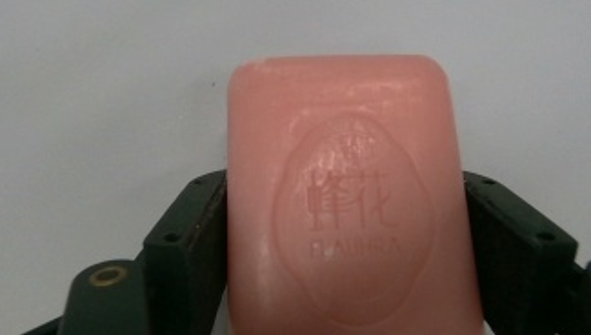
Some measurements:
Estimate the true distance between the spot at pixel (544, 141) and the spot at pixel (391, 315). Use inches. Just the number.
3.1
Estimate the true distance between the spot at pixel (482, 241) and the spot at pixel (290, 203). Use inches. Just the number.
1.6
Estimate the true distance between the spot at pixel (515, 228) and the spot at pixel (120, 295). Use inches. Just the number.
2.7
What distance is the spot at pixel (442, 164) from the camera at? Use inches. Just the number.
3.1
Find the depth of the spot at pixel (290, 203). Use inches. Just the number.
3.0
Depth to the spot at pixel (544, 141), please. Use inches. Just the number.
4.5
Compute the depth of the spot at pixel (482, 241) in camera coordinates. Use inches. Just the number.
3.1
